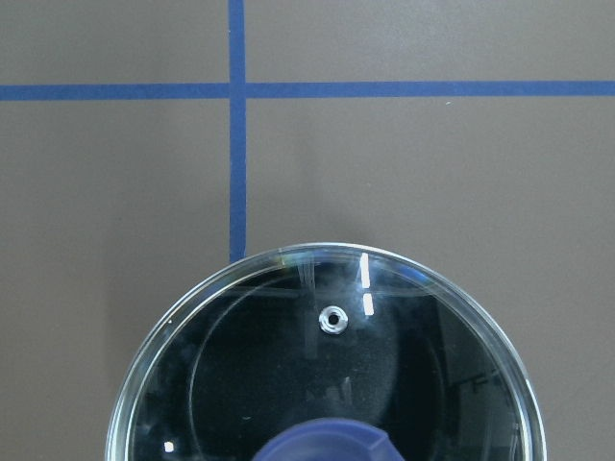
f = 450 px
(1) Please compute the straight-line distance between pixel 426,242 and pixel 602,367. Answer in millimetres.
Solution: 132 millimetres
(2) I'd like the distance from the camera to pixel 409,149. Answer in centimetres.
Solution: 27.9 centimetres
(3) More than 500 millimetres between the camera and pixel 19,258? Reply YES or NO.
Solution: NO
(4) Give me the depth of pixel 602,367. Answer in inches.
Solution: 10.7 inches
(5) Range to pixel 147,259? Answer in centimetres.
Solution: 27.1 centimetres
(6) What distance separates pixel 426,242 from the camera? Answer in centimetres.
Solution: 27.5 centimetres
